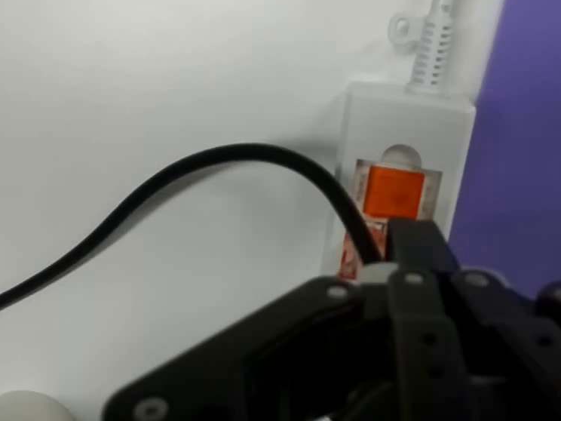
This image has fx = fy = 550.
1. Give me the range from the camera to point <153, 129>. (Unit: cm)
Roughly 26.2 cm.
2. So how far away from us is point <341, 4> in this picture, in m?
The depth is 0.232 m.
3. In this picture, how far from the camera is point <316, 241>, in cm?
26.7 cm from the camera.
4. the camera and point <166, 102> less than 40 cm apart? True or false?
true
